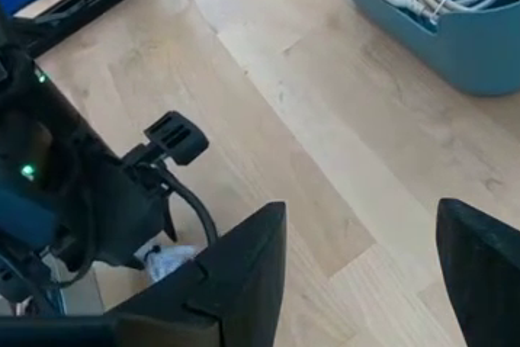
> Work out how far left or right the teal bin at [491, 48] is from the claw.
right 116 mm
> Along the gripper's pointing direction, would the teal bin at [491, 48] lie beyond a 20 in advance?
no
